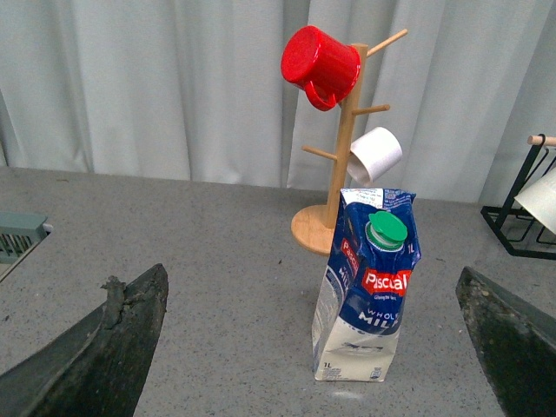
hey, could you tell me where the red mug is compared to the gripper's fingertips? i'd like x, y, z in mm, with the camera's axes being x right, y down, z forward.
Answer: (41, -185, 286)
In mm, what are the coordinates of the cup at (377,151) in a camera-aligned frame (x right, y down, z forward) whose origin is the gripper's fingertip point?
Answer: (135, -110, 405)
